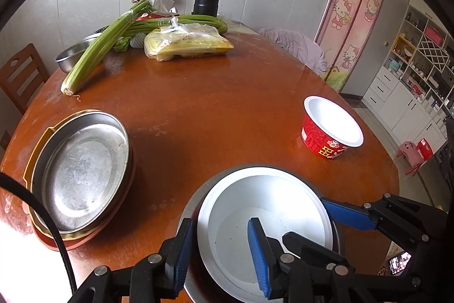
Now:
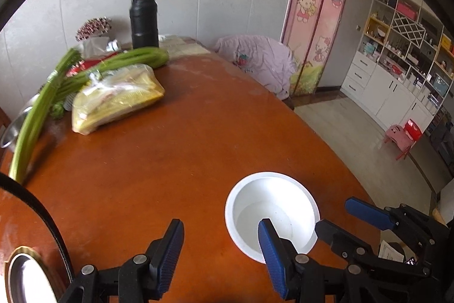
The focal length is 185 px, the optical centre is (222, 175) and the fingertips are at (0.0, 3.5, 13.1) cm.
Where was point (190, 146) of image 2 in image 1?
[258, 83]
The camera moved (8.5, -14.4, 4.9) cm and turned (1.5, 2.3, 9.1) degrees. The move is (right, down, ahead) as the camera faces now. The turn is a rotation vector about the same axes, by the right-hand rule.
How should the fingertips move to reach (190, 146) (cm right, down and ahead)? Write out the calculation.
In image 1: (258, 83)
Lens distortion: too large to triangulate
Depth ≈ 30.6 cm
Right of the camera ≈ -5.3 cm
Down from the camera ≈ -5.0 cm
Offset = (right, down, depth) − fingertips = (-5.3, -5.0, 30.6) − (0.0, 3.5, 13.1) = (-5.3, -8.5, 17.5) cm
Between the fingers? no
